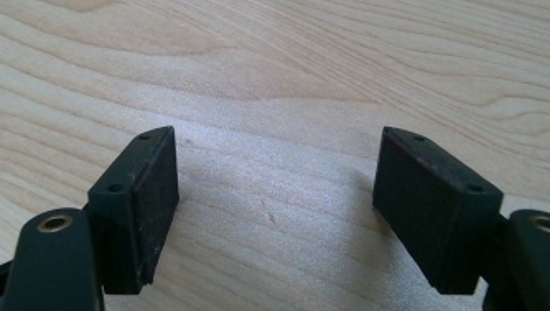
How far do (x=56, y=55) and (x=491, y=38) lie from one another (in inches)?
6.68

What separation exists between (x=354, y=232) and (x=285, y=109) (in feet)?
0.153

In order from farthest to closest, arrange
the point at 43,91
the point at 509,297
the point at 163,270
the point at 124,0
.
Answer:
1. the point at 124,0
2. the point at 43,91
3. the point at 163,270
4. the point at 509,297

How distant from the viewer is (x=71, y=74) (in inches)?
4.91

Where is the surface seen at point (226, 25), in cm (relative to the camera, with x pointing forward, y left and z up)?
(14.0, 1.9, 5.2)

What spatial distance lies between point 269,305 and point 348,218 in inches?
1.33

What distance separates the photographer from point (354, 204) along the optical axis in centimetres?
11.1

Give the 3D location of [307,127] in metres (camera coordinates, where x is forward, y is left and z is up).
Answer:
(0.122, -0.011, 0.010)

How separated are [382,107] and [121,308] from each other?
10.3cm

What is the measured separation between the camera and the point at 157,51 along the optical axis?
0.432ft

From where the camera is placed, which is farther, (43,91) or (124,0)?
(124,0)

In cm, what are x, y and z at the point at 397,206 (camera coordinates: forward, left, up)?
(8.7, -2.9, -1.2)

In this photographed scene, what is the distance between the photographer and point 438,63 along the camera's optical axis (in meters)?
0.139

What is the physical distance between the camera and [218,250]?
4.01 inches

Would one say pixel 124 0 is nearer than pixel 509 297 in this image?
No

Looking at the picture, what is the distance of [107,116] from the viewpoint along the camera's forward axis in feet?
0.388

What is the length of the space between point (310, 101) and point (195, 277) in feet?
0.226

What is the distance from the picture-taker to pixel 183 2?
14.4 cm

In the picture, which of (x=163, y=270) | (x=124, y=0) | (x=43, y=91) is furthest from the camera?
(x=124, y=0)

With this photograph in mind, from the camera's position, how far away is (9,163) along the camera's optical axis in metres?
0.108

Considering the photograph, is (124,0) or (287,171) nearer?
(287,171)

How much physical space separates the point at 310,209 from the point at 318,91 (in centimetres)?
4.4

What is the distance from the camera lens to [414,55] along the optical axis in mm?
140
